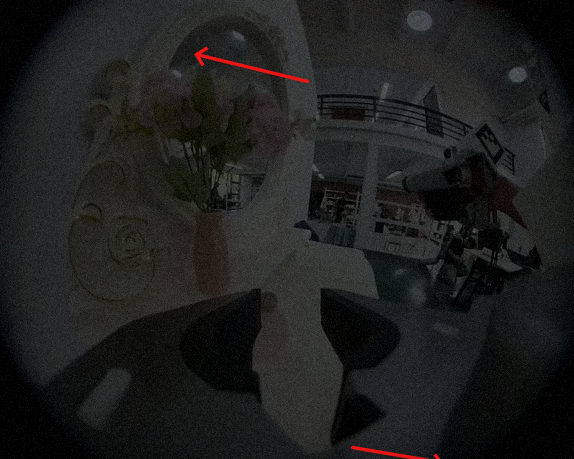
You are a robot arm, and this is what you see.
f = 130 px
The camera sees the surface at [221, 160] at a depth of 11.5 centimeters.
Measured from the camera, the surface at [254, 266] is 29.4 centimeters away.
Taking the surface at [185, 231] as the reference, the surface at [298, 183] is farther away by 61.5 centimeters.
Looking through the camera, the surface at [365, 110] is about 230.3 centimeters away.
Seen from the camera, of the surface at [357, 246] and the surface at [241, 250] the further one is the surface at [357, 246].
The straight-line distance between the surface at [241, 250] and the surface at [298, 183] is 57.5 centimeters.
